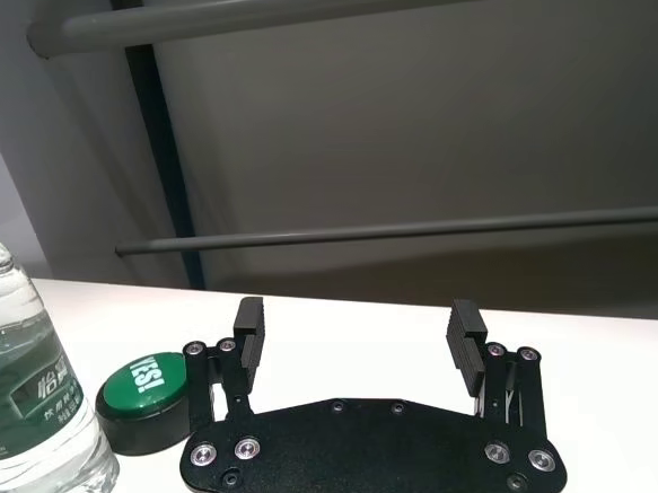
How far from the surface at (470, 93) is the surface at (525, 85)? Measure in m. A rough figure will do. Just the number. 0.08
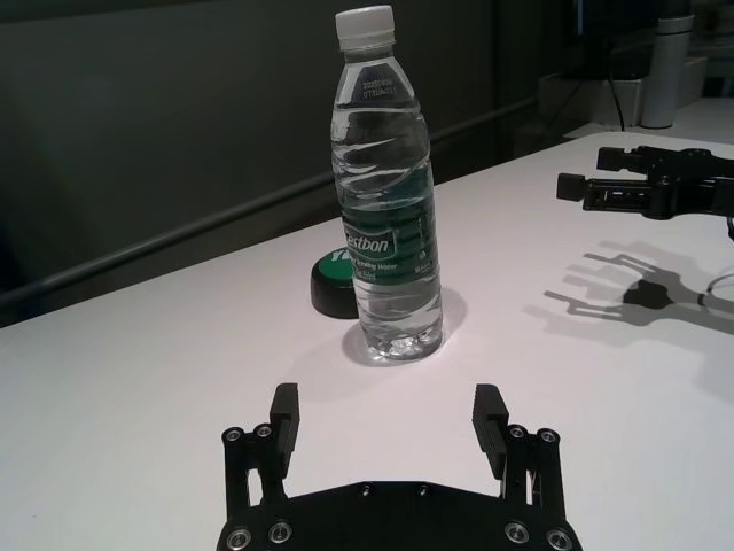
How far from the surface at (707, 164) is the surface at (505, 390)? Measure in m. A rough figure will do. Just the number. 0.20
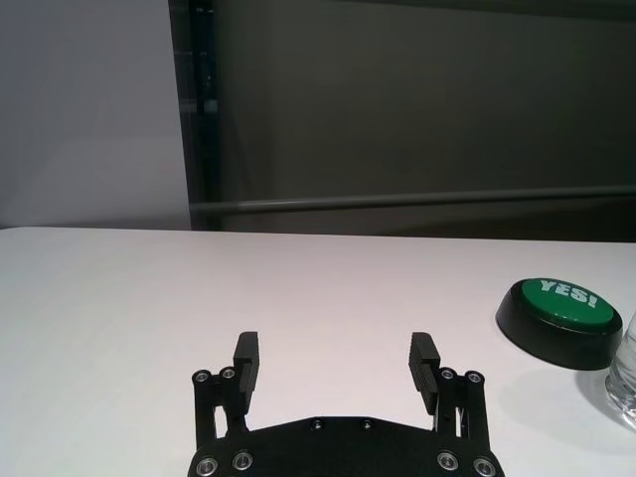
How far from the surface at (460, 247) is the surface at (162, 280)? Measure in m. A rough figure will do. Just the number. 0.33
